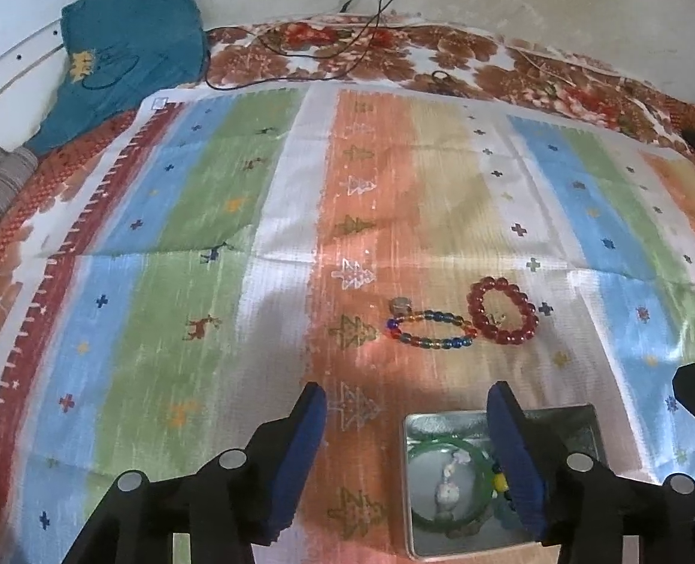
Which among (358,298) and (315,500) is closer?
(315,500)

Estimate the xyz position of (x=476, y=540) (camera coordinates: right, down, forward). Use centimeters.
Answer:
(8.4, 18.2, 20.0)

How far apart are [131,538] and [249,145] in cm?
50.0

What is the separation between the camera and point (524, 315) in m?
0.320

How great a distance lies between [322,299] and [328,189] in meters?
0.153

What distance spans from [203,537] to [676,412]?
16.17 inches

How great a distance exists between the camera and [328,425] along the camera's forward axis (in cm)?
25.4

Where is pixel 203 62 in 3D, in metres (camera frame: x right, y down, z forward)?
(-0.335, -0.478, 0.661)

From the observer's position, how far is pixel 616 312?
318 millimetres

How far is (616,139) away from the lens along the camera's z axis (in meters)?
0.592

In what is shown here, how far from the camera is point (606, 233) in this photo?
15.68 inches

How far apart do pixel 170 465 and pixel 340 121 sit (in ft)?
1.595

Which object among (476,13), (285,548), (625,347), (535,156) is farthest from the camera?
(476,13)

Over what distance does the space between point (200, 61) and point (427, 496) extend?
0.859 m

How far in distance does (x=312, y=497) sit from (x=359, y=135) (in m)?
0.450

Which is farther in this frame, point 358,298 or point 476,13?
point 476,13

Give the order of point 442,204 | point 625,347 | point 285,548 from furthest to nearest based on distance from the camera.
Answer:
point 442,204, point 625,347, point 285,548

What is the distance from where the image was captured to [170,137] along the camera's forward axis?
51.3 centimetres

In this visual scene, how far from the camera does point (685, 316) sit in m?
0.313

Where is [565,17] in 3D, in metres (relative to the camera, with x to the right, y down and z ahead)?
(0.520, -0.705, 0.640)

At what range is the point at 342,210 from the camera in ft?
1.317

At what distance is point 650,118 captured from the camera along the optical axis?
62.9cm

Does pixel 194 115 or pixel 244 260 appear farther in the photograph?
pixel 194 115
